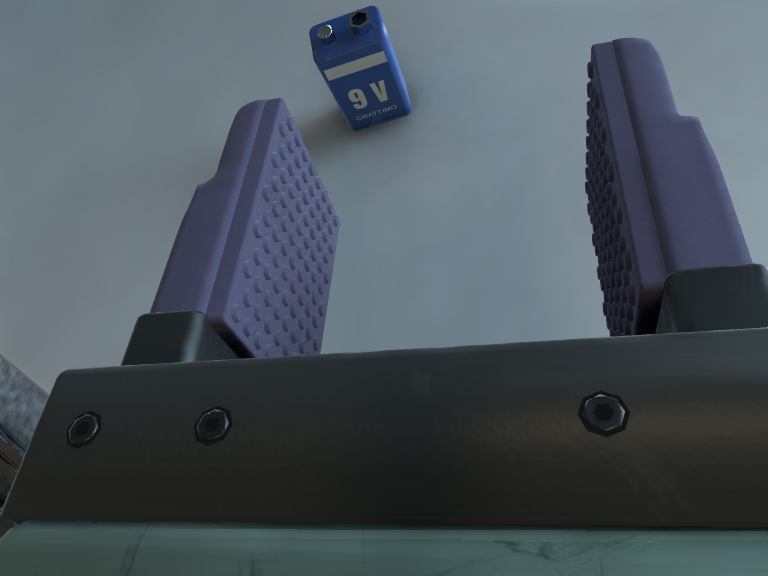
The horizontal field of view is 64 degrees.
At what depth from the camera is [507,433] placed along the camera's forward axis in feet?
0.204

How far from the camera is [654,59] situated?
0.325 feet

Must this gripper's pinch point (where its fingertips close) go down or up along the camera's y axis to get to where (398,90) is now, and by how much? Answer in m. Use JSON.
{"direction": "up", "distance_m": 0.046}

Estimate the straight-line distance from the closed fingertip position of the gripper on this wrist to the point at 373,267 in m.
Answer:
0.109

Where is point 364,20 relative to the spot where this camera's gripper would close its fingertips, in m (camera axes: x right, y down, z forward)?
(-0.019, -0.064, 0.086)

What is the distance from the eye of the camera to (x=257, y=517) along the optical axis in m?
0.064

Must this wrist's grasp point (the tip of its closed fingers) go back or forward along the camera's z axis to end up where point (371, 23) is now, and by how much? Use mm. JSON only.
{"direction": "forward", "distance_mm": 83}

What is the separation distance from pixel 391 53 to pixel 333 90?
2.6 centimetres

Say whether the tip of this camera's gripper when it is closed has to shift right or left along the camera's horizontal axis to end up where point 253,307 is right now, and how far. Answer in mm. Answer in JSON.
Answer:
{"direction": "left", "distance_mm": 34}

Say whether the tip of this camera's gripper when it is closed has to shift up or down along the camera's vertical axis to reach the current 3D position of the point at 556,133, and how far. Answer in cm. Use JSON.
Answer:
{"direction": "up", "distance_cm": 2.9}

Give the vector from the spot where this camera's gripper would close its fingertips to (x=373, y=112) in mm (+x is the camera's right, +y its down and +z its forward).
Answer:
(-17, -41, 117)

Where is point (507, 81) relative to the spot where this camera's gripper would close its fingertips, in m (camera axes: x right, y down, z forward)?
(0.037, -0.053, 0.116)

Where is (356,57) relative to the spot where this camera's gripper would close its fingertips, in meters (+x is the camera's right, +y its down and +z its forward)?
(-0.022, -0.052, 0.087)

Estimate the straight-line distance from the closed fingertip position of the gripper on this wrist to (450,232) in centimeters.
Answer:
10.3

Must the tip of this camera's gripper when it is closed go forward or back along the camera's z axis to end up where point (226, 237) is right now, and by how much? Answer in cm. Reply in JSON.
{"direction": "back", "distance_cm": 2.8}

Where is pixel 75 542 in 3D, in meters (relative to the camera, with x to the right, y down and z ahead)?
(-0.033, 0.028, 0.066)

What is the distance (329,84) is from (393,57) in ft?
0.084

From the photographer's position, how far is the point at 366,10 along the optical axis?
0.691 ft

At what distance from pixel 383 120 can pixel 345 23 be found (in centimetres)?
4.4

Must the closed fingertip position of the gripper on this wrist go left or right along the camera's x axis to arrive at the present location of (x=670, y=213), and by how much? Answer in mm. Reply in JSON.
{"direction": "right", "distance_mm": 25}
